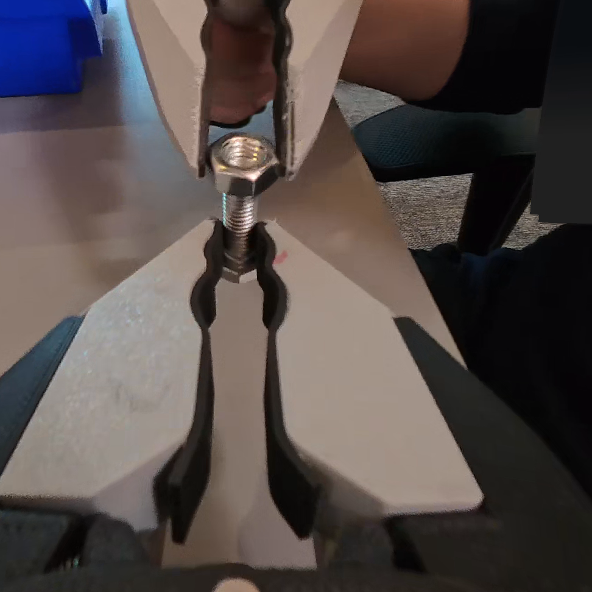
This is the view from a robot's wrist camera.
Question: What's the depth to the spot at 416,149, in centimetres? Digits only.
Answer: 40.1

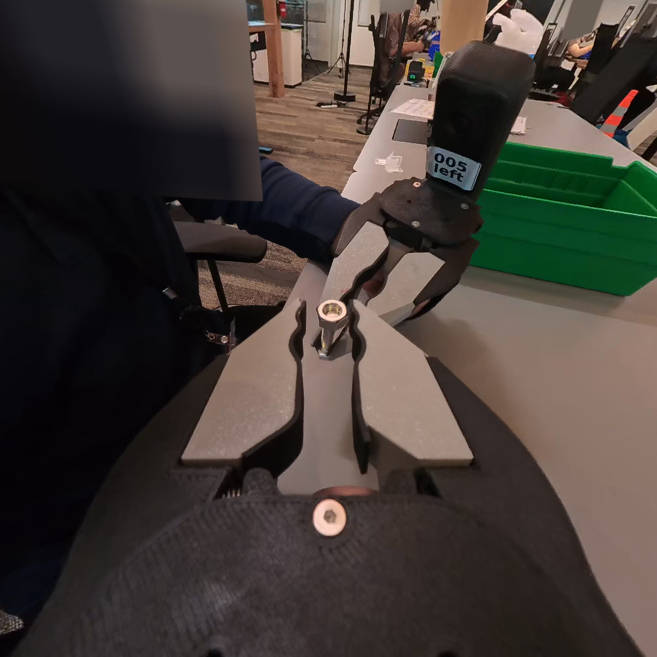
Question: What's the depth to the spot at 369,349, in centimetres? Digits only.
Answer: 9.8

